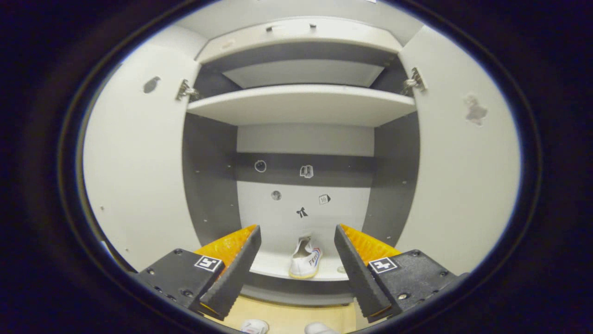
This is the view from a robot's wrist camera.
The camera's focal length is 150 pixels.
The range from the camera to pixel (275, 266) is 12 in.
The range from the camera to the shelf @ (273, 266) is 12 in.
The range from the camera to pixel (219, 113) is 13 in.
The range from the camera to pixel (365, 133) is 18 in.
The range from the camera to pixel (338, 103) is 10 in.
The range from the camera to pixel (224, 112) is 13 in.
